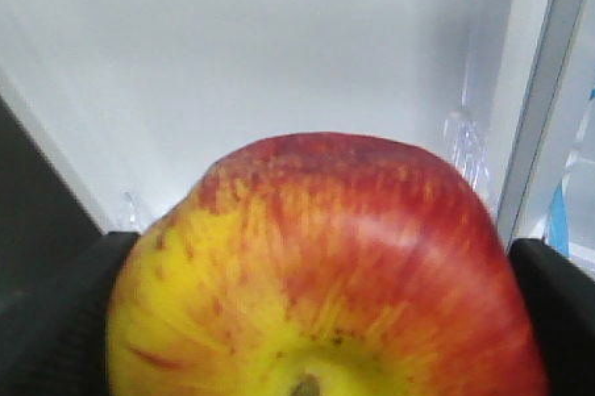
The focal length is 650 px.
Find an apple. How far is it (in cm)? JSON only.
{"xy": [323, 304], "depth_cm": 8.3}
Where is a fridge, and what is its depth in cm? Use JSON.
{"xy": [516, 1], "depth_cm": 28.9}
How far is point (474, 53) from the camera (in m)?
0.361
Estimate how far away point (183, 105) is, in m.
0.482
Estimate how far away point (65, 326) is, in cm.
8.6
